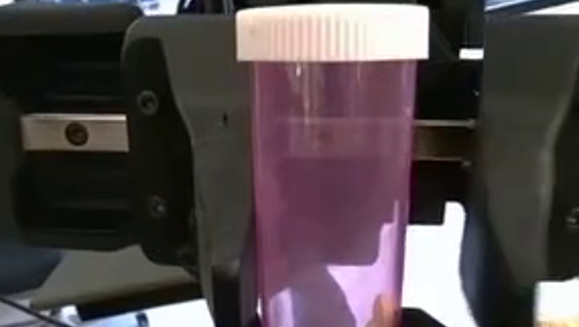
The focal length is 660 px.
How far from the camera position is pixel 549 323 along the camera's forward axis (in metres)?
0.739

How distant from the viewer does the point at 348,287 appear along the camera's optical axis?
9.2 centimetres

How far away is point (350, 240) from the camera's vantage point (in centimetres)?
9.1

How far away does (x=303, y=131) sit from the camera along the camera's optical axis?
0.086 metres

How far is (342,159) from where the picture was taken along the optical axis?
87mm

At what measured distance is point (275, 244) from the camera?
9.4 cm

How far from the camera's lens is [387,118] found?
3.48 inches

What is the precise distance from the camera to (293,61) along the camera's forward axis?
0.085m

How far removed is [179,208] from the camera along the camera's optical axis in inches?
6.29

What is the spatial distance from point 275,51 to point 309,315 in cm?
3.7

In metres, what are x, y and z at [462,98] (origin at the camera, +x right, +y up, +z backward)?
(0.037, 0.014, -0.143)

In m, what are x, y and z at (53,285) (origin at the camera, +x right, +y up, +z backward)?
(-0.380, -0.196, -1.032)

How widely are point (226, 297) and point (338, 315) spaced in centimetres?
1.7

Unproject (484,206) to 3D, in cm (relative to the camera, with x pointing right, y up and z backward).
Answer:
(3.4, -0.8, -11.7)
